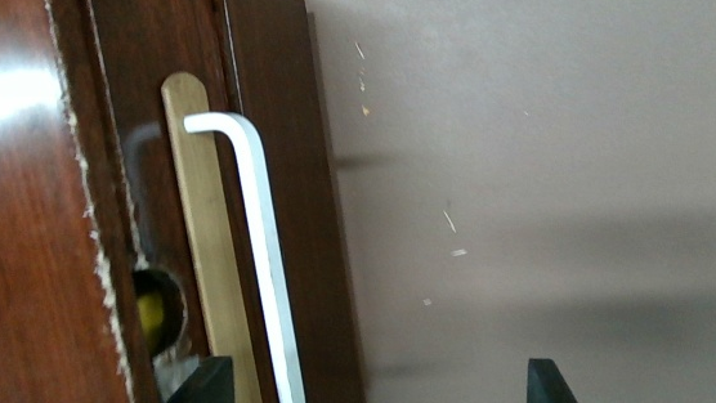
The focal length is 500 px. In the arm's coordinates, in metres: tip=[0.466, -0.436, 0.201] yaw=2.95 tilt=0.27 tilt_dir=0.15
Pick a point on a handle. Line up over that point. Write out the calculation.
Handle: at (262, 268)
Where the gripper would land: (472, 216)
Offset right in the picture ≈ -0.073 m
Offset up in the picture ≈ 0.011 m (as if seen from straight overhead; perspective puts the point's pixel below the landing spot)
Picture right, in the arm's axes = (cos(yaw), sin(yaw)) = (cos(2.95), sin(2.95)) = (-0.982, 0.190)
Picture up, in the arm's axes = (-sin(yaw), cos(yaw)) = (-0.190, -0.982)
Move = offset right · picture right + offset up · picture up = -0.073 · (-0.982, 0.190) + 0.011 · (-0.190, -0.982) = (0.070, -0.025) m
Goal = tip + move = (0.466, -0.436) + (0.070, -0.025) = (0.536, -0.461) m
Length of the move = √(0.070² + (-0.025)²) = 0.074 m
Already lined up (within 0.02 m)? 0.074 ≥ 0.02, so no
